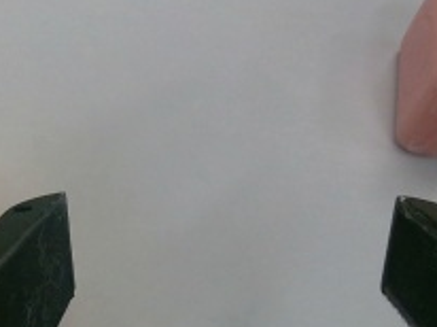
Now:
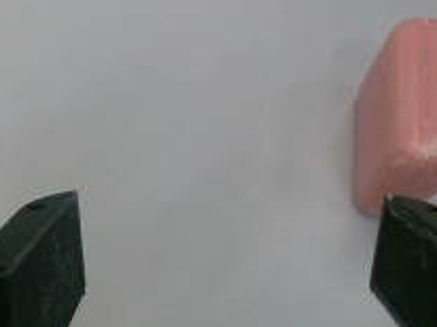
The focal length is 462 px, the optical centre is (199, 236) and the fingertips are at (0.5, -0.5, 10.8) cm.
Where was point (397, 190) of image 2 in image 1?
out of view
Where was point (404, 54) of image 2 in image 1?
out of view
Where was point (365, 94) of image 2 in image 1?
[409, 41]
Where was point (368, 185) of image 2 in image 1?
[410, 116]
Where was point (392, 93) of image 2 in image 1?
out of view
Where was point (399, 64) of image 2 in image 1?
out of view
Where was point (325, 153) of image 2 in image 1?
[366, 97]
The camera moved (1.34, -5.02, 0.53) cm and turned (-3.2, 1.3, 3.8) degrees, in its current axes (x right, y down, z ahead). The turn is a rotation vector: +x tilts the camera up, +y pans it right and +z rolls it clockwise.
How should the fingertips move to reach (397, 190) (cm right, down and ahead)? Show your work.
Match in image 1: out of view, so can't triangulate
Estimated depth ~ 19.4 cm
Right of the camera = (x - centre x) * depth / focal length = (397 - 199) * 19.4 / 462 = 8.3 cm
Down from the camera = (y - centre y) * depth / focal length = (190 - 236) * 19.4 / 462 = -1.9 cm
From the fingertips = (right, down, depth) - fingertips = (8.3, -1.9, 19.4) - (0.5, -0.5, 10.8) = (7.8, -1.4, 8.6) cm
Between the fingers? no
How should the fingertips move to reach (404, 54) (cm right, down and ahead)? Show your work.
Match in image 1: out of view, so can't triangulate
Estimated depth ~ 19.4 cm
Right of the camera = (x - centre x) * depth / focal length = (404 - 199) * 19.4 / 462 = 8.6 cm
Down from the camera = (y - centre y) * depth / focal length = (54 - 236) * 19.4 / 462 = -7.6 cm
From the fingertips = (right, down, depth) - fingertips = (8.6, -7.6, 19.4) - (0.5, -0.5, 10.8) = (8.1, -7.1, 8.6) cm
Between the fingers? no
